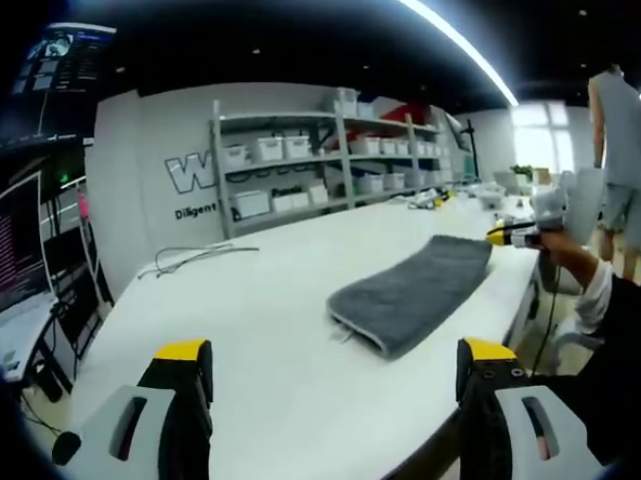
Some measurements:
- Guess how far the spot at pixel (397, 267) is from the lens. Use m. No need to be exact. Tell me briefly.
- Looking through the camera, the spot at pixel (397, 267) is about 0.4 meters away.
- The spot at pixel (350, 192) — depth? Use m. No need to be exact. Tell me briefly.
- Seen from the camera, the spot at pixel (350, 192) lies at a depth of 2.8 meters.
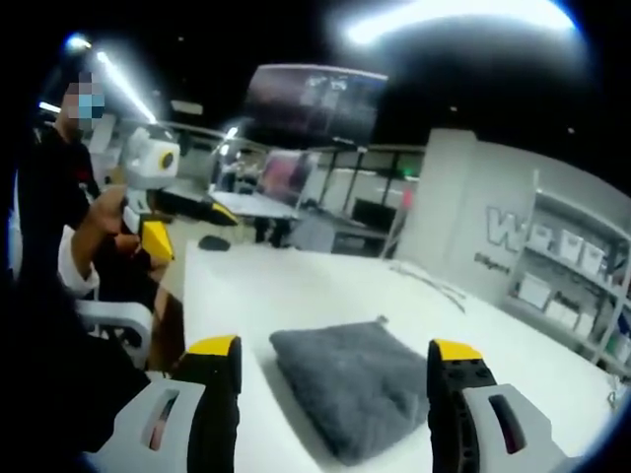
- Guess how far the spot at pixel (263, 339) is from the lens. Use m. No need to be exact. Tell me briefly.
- Looking through the camera, the spot at pixel (263, 339) is about 0.3 meters away.
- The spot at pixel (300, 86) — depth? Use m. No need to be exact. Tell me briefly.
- Seen from the camera, the spot at pixel (300, 86) lies at a depth of 0.7 meters.
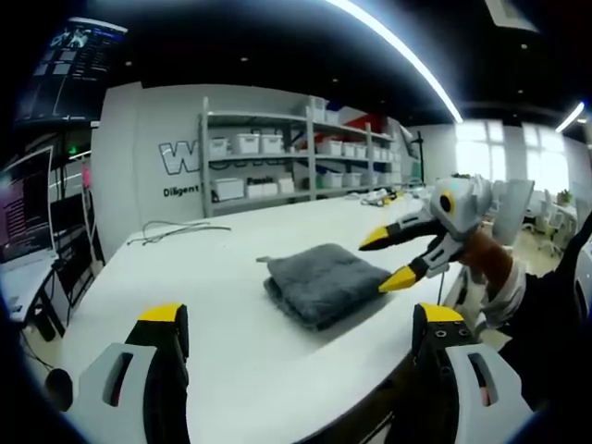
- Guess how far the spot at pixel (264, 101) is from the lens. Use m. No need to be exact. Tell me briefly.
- Looking through the camera, the spot at pixel (264, 101) is about 2.9 meters away.
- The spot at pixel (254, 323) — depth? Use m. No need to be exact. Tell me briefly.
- Seen from the camera, the spot at pixel (254, 323) lies at a depth of 0.3 meters.
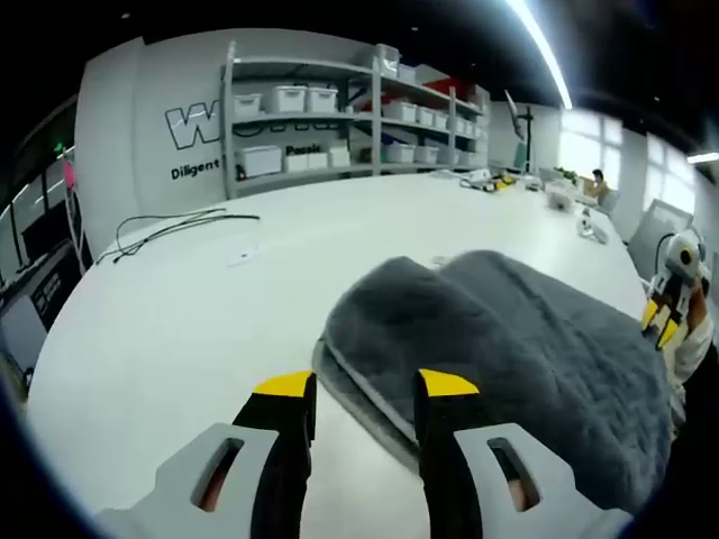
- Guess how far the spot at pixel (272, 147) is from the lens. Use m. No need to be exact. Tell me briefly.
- Looking through the camera, the spot at pixel (272, 147) is about 1.9 meters away.
